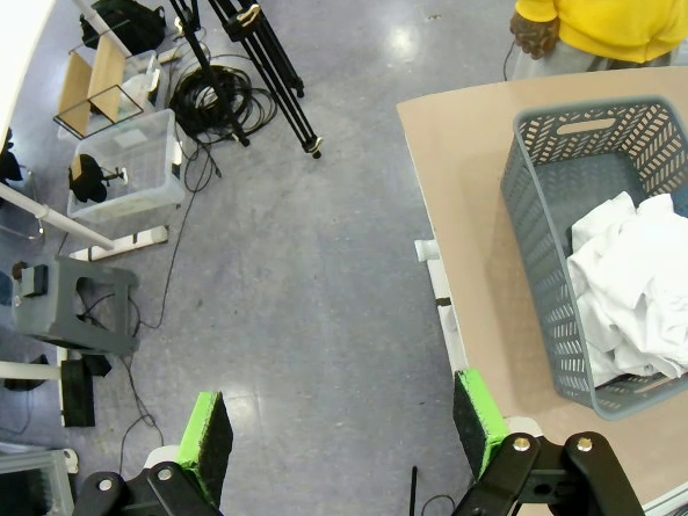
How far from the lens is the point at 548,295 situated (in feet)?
1.280

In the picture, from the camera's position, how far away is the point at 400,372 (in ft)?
4.223

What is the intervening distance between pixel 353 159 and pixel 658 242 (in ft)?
4.141

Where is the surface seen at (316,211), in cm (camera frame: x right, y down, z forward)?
(-9.8, -16.3, 146.4)

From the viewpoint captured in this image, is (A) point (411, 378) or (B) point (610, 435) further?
(A) point (411, 378)

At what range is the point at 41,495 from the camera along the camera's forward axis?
1.186 meters

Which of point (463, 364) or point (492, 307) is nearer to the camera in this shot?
point (492, 307)

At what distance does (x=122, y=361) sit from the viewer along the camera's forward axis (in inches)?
57.64

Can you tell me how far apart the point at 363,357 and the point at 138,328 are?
0.878m

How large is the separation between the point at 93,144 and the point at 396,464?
69.79 inches

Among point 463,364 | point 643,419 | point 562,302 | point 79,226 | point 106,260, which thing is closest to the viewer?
point 562,302

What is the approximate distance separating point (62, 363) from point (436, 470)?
151.2cm

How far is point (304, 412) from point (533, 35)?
1.233m

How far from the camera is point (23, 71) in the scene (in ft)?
2.447

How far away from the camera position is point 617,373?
0.401m

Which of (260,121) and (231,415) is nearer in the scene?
(231,415)

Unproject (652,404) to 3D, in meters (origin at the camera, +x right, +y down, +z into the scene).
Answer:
(0.273, 0.128, 0.284)

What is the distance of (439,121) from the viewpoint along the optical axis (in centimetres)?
52.2

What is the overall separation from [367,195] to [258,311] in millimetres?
549

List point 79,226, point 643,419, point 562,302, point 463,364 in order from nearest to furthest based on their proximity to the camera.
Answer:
point 562,302 < point 643,419 < point 463,364 < point 79,226

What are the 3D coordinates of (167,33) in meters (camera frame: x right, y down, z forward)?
(-0.940, -1.203, 1.882)

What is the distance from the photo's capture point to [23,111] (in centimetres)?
205.0

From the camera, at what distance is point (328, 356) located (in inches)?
52.58
